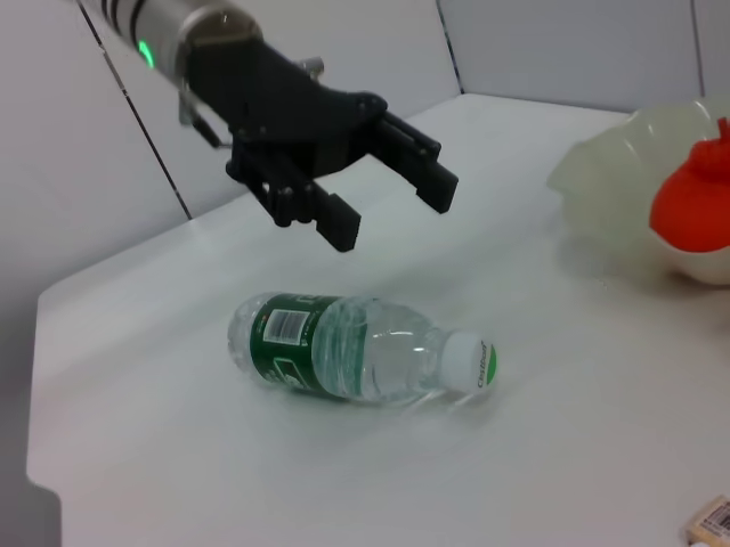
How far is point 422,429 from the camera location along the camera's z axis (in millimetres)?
374

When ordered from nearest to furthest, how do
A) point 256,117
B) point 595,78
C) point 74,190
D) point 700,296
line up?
point 256,117 → point 700,296 → point 595,78 → point 74,190

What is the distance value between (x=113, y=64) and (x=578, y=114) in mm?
514

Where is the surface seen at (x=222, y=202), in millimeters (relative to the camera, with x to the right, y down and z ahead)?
(-190, -92, 877)

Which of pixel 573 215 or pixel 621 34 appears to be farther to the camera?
pixel 621 34

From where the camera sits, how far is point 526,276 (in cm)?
47.6

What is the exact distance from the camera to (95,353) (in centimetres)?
60.5

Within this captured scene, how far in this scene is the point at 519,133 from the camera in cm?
72.8

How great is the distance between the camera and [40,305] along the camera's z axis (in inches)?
30.00

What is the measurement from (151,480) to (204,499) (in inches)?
2.02

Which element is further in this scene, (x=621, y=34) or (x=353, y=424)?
(x=621, y=34)

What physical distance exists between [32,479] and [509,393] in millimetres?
321

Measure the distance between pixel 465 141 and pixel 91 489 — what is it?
1.704ft

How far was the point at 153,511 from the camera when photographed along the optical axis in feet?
1.28

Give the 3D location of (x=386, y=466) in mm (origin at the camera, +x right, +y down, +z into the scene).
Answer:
(7, 100, 359)

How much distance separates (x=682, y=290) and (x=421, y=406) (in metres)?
0.17

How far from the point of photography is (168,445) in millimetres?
444

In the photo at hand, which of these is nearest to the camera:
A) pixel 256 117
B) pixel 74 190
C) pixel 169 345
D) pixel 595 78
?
pixel 256 117

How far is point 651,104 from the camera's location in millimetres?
641

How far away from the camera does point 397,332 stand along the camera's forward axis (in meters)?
0.38

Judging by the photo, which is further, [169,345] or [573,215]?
[169,345]

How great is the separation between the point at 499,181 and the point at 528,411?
1.057ft

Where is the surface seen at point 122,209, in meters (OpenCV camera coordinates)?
(-0.300, -0.079, 0.833)
